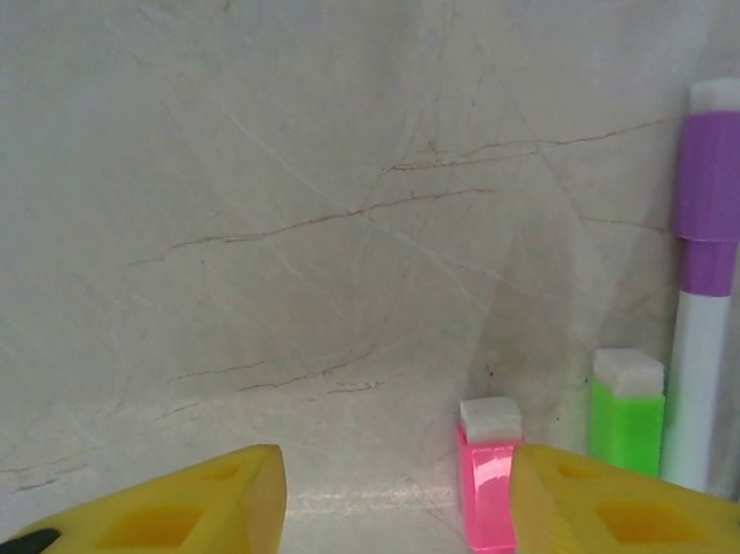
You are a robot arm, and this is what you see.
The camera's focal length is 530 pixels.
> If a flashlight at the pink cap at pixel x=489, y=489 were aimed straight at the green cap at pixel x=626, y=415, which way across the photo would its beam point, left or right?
right
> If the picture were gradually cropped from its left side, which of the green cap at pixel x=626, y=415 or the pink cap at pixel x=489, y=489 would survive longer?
the green cap
